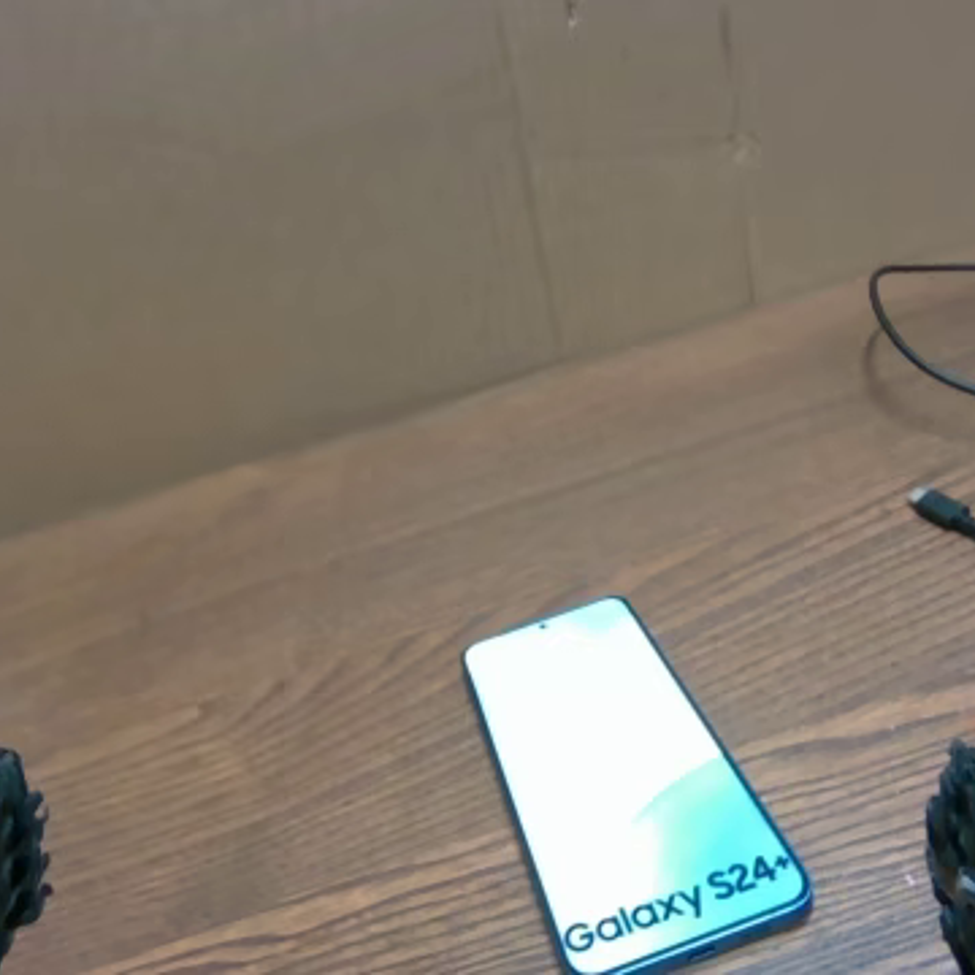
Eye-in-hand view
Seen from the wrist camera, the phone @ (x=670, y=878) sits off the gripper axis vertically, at fifteen centimetres down.
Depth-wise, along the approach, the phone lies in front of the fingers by eleven centimetres.
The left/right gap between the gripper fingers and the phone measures six centimetres right.
